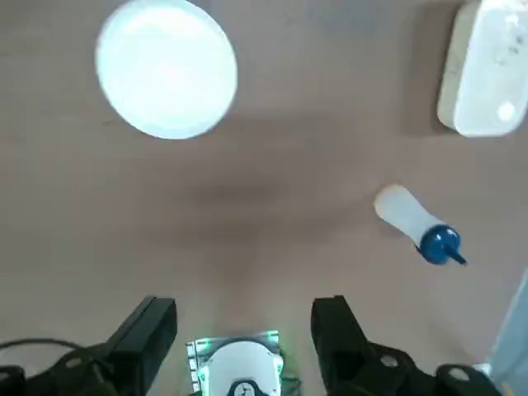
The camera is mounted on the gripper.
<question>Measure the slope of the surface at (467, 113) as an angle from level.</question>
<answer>1°</answer>
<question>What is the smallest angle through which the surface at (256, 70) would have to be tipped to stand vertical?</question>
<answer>90°</answer>
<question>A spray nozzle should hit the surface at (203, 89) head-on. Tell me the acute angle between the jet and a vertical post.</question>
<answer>7°</answer>
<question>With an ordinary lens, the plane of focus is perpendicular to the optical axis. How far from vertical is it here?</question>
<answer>65°</answer>
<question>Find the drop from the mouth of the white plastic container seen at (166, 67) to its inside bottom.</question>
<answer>1.7 cm</answer>
